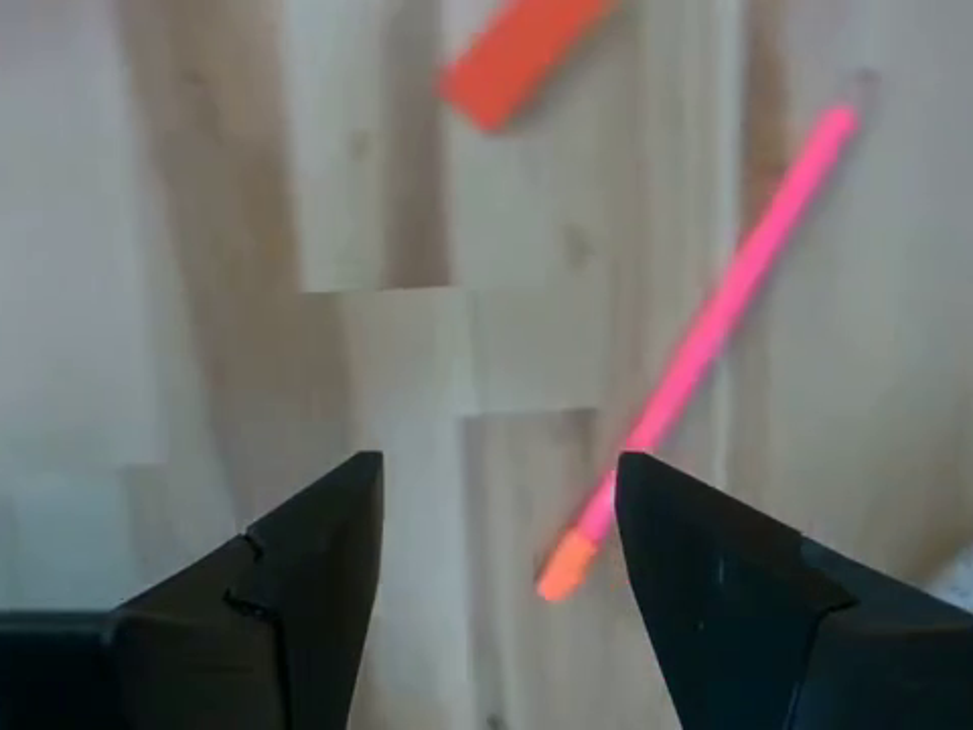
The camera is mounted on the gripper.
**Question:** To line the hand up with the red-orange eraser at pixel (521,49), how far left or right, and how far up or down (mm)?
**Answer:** Right by 9 mm, up by 78 mm

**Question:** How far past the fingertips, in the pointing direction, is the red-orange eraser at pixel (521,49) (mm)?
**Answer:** 109 mm

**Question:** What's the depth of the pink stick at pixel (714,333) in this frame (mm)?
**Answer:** 208 mm

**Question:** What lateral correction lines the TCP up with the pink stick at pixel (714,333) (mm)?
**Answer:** Right by 73 mm

